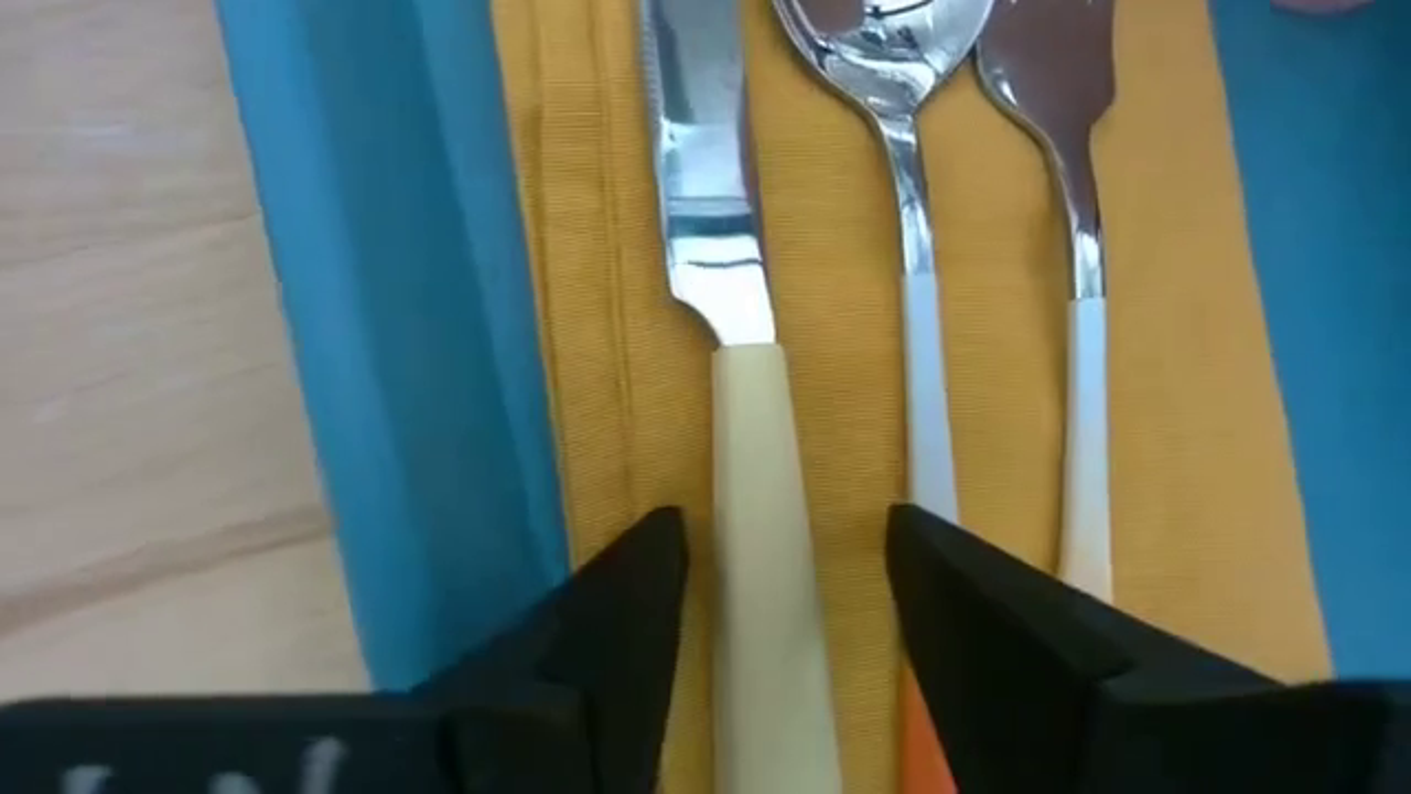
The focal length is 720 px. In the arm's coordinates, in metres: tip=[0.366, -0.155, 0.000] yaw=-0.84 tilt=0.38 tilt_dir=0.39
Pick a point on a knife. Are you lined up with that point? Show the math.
Knife: pixel (761, 508)
Where the gripper would land: (777, 528)
Gap right in the picture ≈ -0.003 m
Gap up in the picture ≈ 0.004 m
Picture right, in the arm's axes = (cos(yaw), sin(yaw)) = (cos(-0.84), sin(-0.84)) = (0.667, -0.745)
Picture up, in the arm's axes = (-sin(yaw), cos(yaw)) = (0.745, 0.667)
Move = gap right · picture right + gap up · picture up = -0.003 · (0.667, -0.745) + 0.004 · (0.745, 0.667) = (0.001, 0.005) m
New position = tip + move = (0.366, -0.155) + (0.001, 0.005) = (0.367, -0.150) m
Length of the move = √(0.001² + 0.005²) = 0.005 m
Lined up (within 0.02 m)? 0.005 < 0.02, so yes
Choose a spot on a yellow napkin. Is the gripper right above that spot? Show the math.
Yellow napkin: pixel (838, 444)
Where the gripper would land: (777, 528)
Gap right in the picture ≈ 0.011 m
Gap up in the picture ≈ 0.013 m
Picture right, in the arm's axes = (cos(yaw), sin(yaw)) = (cos(-0.84), sin(-0.84)) = (0.667, -0.745)
Picture up, in the arm's axes = (-sin(yaw), cos(yaw)) = (0.745, 0.667)
Move = gap right · picture right + gap up · picture up = 0.011 · (0.667, -0.745) + 0.013 · (0.745, 0.667) = (0.017, 0.000) m
New position = tip + move = (0.366, -0.155) + (0.017, 0.000) = (0.383, -0.155) m
Length of the move = √(0.017² + 0.000²) = 0.017 m
Lined up (within 0.02 m)? 0.017 < 0.02, so yes
